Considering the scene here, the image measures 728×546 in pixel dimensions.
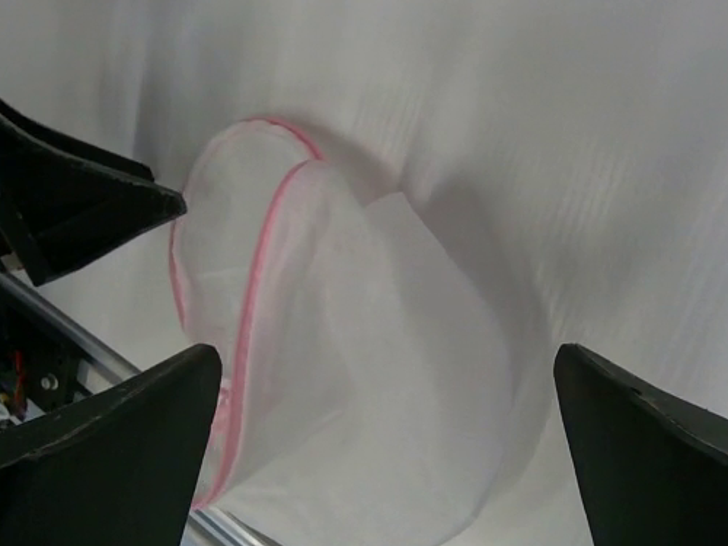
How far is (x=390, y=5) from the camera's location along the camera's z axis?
28.4 centimetres

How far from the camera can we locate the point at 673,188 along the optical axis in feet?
0.74

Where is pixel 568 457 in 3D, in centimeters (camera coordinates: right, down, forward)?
(9.7, 8.8, 26.4)

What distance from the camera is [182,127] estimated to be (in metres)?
0.37

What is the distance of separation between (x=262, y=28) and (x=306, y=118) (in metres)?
0.06

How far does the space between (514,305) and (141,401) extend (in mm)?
198

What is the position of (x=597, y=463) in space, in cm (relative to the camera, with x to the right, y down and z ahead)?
(5.0, 4.1, 11.8)

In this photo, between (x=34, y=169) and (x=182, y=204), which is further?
(x=182, y=204)

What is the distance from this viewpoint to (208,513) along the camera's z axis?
40.5 cm

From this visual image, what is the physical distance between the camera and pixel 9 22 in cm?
45.9

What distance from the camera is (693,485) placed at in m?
0.08

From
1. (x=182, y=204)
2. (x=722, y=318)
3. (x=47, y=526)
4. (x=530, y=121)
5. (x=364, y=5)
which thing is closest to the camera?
(x=47, y=526)

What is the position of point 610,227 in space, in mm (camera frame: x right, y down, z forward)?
(108, -20, 242)

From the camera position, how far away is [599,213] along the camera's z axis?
0.24 meters

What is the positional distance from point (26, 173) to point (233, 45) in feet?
0.45

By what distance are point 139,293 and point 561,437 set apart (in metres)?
0.30

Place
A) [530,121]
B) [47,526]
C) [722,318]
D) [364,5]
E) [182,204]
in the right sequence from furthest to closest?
[182,204] > [364,5] > [530,121] > [722,318] > [47,526]

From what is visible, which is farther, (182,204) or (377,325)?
(182,204)

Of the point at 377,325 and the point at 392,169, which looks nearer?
the point at 377,325

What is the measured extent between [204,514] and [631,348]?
315 millimetres

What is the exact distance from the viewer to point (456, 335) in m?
0.24

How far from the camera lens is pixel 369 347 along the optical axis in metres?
0.24

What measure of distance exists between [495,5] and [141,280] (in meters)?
0.30
